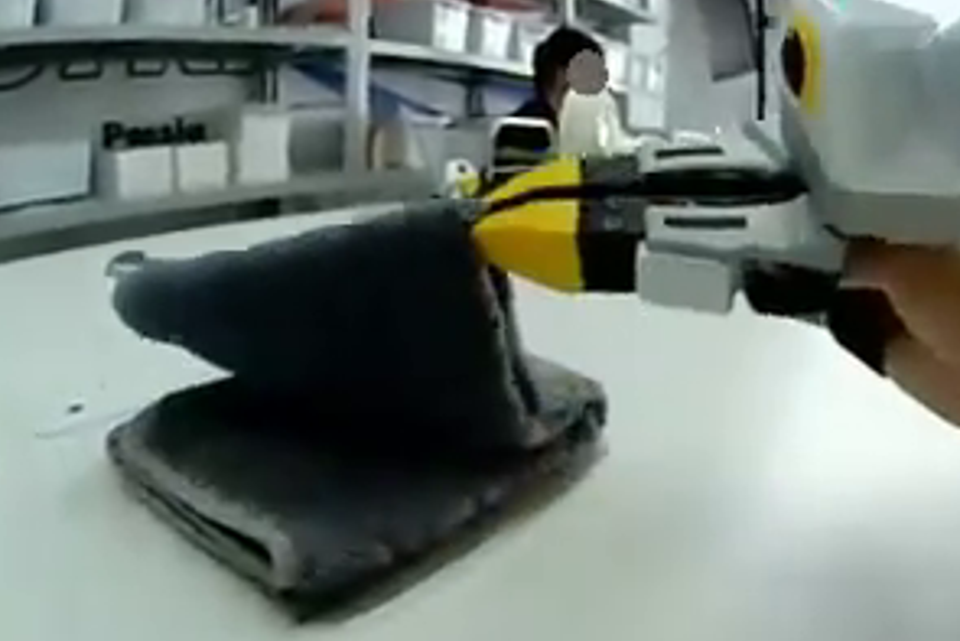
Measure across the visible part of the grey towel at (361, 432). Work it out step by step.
Real span ≈ 14.2 cm
Opposite edges: (241, 252), (441, 552)
Span in pixels = sqrt((441 - 241)^2 + (552 - 252)^2) = 361 px
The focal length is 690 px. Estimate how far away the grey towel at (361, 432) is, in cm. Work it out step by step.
Depth = focal length * real span / span in pixels = 690 * 14.2 / 361 = 27.1 cm
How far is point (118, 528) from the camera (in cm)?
26.1
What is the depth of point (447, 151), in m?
3.034
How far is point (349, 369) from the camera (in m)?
0.282
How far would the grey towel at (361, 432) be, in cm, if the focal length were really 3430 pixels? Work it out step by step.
Depth = focal length * real span / span in pixels = 3430 * 14.2 / 361 = 134.9 cm
